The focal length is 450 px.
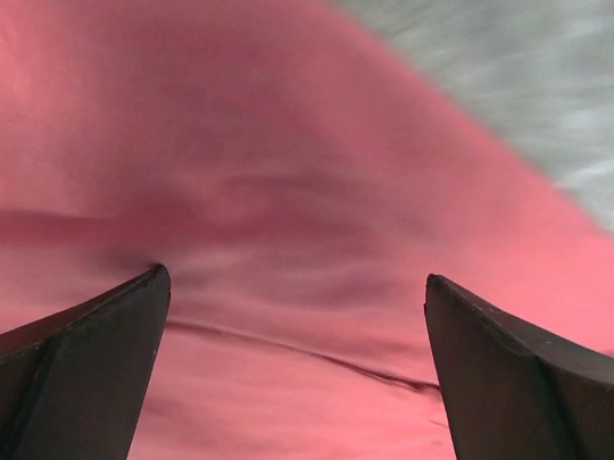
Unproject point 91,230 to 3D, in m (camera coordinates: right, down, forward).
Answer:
(-0.074, 0.000, 0.154)

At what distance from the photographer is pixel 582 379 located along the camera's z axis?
0.06 metres

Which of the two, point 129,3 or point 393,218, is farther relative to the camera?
point 393,218

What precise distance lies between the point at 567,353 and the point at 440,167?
9.8cm

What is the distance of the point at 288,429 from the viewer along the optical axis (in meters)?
0.27

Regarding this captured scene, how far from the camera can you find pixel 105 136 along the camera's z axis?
0.440 feet

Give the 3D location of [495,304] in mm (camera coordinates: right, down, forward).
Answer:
(99, 39, 232)

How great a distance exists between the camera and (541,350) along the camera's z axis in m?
0.08

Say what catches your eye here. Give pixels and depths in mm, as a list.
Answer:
- red cloth (237,124): 140 mm

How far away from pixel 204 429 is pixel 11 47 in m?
0.21

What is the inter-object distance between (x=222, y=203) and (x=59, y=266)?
0.06 meters

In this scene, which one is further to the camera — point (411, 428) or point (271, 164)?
point (411, 428)

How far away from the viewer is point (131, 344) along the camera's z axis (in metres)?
0.12

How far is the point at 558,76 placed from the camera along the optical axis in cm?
15.2

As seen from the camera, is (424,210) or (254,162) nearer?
(254,162)

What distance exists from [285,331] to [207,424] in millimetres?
86

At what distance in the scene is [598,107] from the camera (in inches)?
6.46

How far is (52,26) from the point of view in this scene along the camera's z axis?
11.3 centimetres
